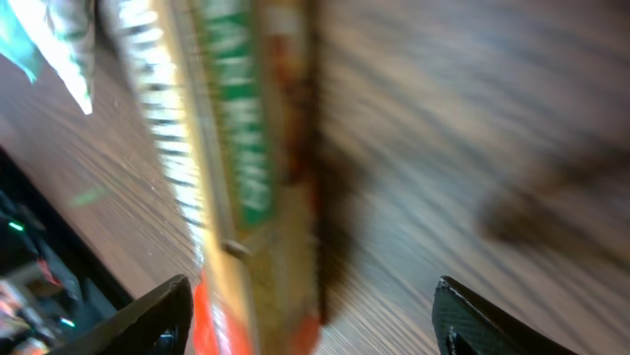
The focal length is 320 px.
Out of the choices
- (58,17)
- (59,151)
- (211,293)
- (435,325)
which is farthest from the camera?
(59,151)

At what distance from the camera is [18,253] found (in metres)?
0.377

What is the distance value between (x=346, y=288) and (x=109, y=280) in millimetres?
345

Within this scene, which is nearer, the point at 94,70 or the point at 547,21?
the point at 547,21

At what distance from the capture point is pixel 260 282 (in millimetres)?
115

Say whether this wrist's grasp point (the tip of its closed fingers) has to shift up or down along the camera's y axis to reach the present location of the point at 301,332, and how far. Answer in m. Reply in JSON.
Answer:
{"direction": "down", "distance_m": 0.037}

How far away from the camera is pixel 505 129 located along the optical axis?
86mm

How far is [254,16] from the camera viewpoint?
0.087 m

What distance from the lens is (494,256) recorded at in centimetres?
10.2

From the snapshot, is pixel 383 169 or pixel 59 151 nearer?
pixel 383 169

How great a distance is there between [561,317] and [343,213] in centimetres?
7.8

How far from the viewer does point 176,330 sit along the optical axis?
0.085 meters

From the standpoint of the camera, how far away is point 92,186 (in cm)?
29.2

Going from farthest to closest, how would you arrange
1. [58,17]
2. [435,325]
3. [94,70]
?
[94,70]
[58,17]
[435,325]

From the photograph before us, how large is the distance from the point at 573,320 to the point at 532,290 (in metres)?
0.013

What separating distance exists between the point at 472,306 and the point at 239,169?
71mm

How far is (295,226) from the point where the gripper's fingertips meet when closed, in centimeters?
3.4

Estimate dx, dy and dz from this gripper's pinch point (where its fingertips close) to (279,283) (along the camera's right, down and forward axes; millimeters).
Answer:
(-13, 7, 29)

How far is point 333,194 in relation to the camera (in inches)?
5.12

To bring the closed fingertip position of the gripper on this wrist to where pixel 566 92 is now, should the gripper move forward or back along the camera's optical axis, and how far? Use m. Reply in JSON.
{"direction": "back", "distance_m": 0.019}

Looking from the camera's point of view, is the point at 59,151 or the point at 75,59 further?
the point at 59,151

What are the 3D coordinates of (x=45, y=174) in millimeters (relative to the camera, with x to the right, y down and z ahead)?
(-302, -2, 358)

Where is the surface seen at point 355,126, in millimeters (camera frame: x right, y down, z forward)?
(15, -17, 112)

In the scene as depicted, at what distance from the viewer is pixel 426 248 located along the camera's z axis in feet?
0.378

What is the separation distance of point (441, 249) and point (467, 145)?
0.130 ft

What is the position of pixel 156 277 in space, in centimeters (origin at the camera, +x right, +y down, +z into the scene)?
(-14.3, 9.3, 29.0)

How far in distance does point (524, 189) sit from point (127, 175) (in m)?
0.246
